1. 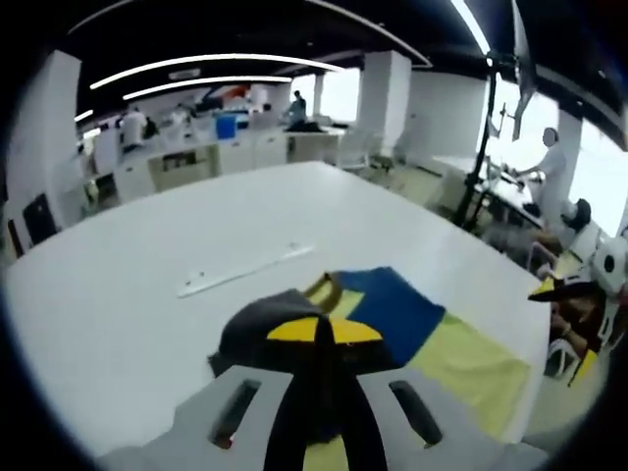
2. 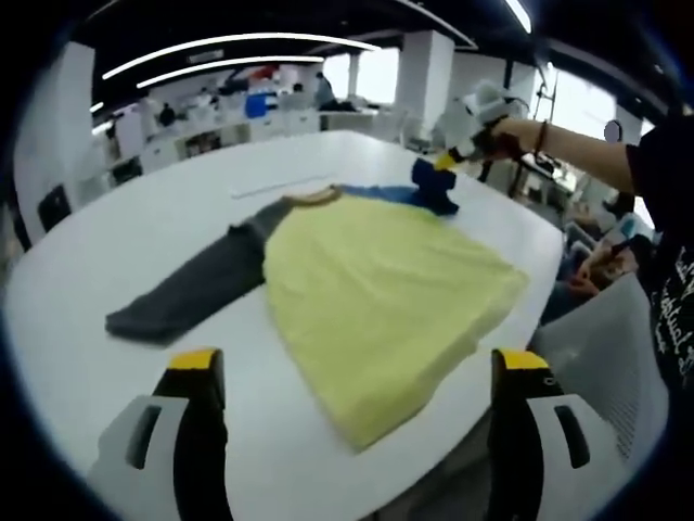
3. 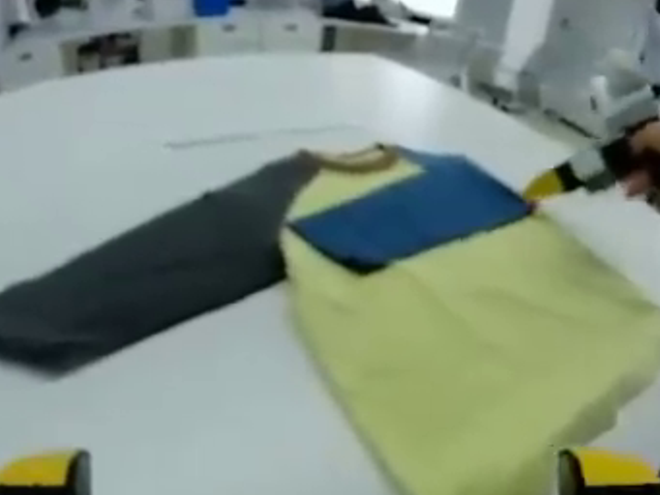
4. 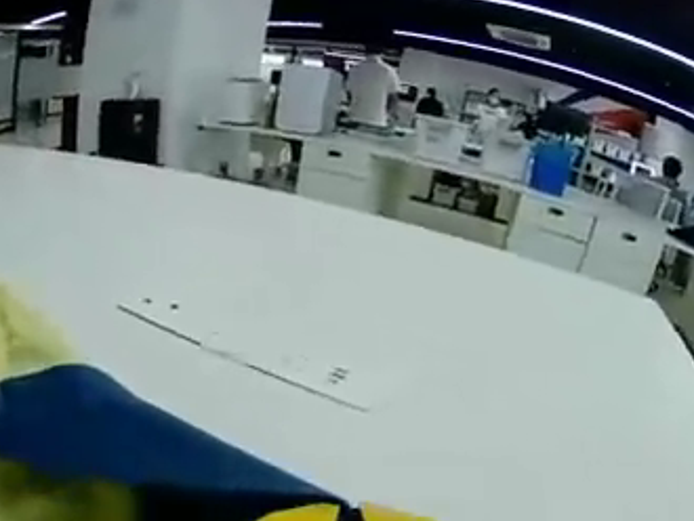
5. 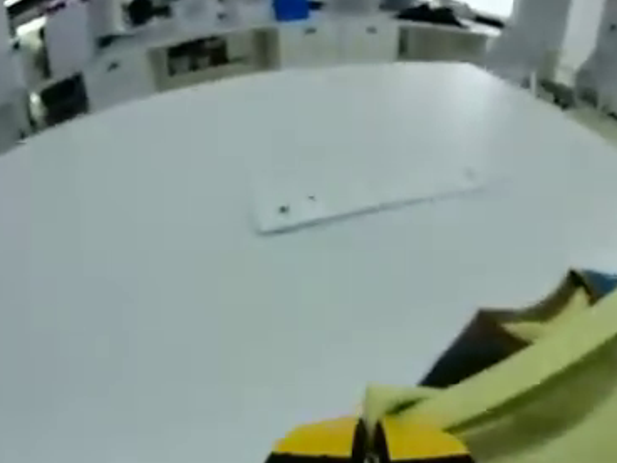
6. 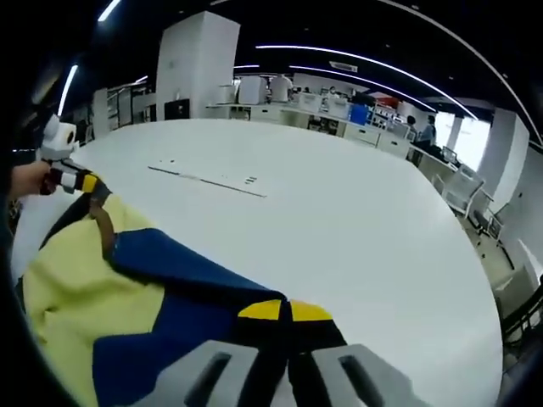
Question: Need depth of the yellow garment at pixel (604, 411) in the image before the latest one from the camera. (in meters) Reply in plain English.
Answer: 0.15 meters from the camera.

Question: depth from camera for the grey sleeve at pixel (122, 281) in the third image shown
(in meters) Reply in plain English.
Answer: 0.28 meters.

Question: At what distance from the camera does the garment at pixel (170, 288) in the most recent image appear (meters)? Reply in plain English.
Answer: Around 0.12 meters.

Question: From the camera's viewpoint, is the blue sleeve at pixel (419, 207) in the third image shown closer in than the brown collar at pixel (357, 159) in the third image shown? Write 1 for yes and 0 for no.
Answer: 1

